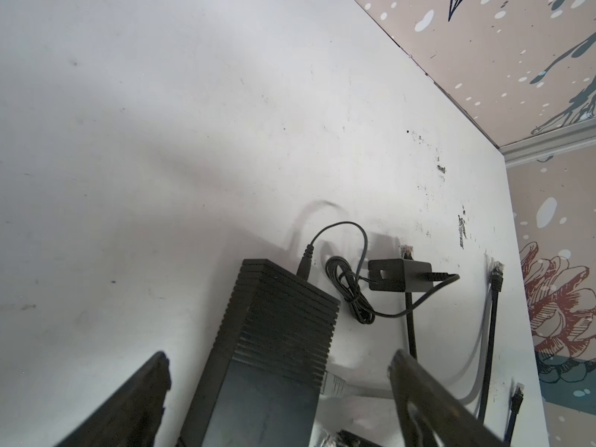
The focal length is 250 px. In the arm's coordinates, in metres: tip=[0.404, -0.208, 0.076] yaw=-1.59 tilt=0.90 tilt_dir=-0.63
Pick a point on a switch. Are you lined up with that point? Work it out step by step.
Switch: at (271, 348)
Going straight down, the gripper lands at: (226, 342)
Error right in the image ≈ 0.023 m
Error up in the image ≈ -0.006 m
Image right, in the arm's axes = (cos(yaw), sin(yaw)) = (cos(-1.59), sin(-1.59)) = (-0.019, -1.000)
Image up, in the arm's axes = (-sin(yaw), cos(yaw)) = (1.000, -0.019)
Move = error right × image right + error up × image up = 0.023 × (-0.019, -1.000) + (-0.006) × (1.000, -0.019) = (-0.006, -0.023) m
Goal = tip + move = (0.404, -0.208) + (-0.006, -0.023) = (0.398, -0.231) m
Distance to move = √((-0.006)² + (-0.023)²) = 0.024 m
Lined up (within 0.02 m)? 0.024 ≥ 0.02, so no
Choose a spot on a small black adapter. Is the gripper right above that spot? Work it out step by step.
Small black adapter: at (398, 274)
Going straight down, the gripper lands at: (226, 342)
Error right in the image ≈ 0.146 m
Error up in the image ≈ 0.033 m
Image right, in the arm's axes = (cos(yaw), sin(yaw)) = (cos(-1.59), sin(-1.59)) = (-0.019, -1.000)
Image up, in the arm's axes = (-sin(yaw), cos(yaw)) = (1.000, -0.019)
Move = error right × image right + error up × image up = 0.146 × (-0.019, -1.000) + 0.033 × (1.000, -0.019) = (0.030, -0.147) m
Goal = tip + move = (0.404, -0.208) + (0.030, -0.147) = (0.434, -0.355) m
Distance to move = √(0.030² + (-0.147)²) = 0.150 m
Lined up (within 0.02 m)? 0.150 ≥ 0.02, so no
